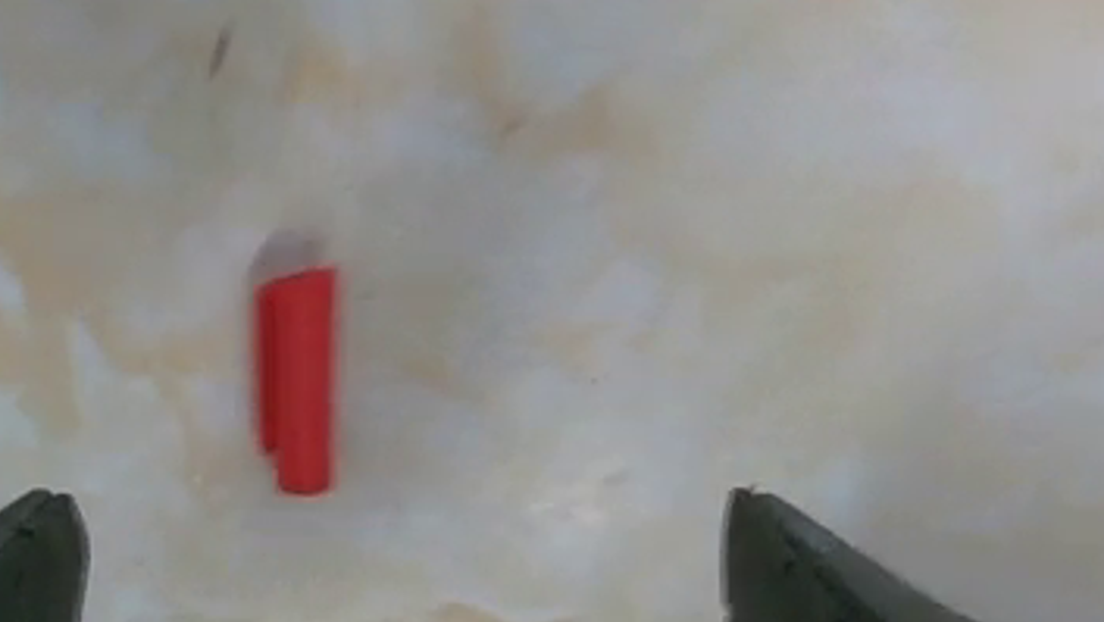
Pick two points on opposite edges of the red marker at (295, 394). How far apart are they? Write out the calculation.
True size ≈ 4.7 cm
Opposite edges: (295, 239), (295, 492)
Size in pixels = 492 - 239 = 253 px
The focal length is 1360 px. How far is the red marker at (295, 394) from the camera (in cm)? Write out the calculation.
Distance from the camera = focal length · true size / size in pixels = 1360 · 4.7 / 253 = 25.3 cm
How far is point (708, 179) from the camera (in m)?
0.264
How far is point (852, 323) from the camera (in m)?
0.275
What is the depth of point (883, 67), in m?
0.267
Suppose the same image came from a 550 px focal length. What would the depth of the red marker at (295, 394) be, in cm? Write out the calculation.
Distance from the camera = focal length · true size / size in pixels = 550 · 4.7 / 253 = 10.2 cm
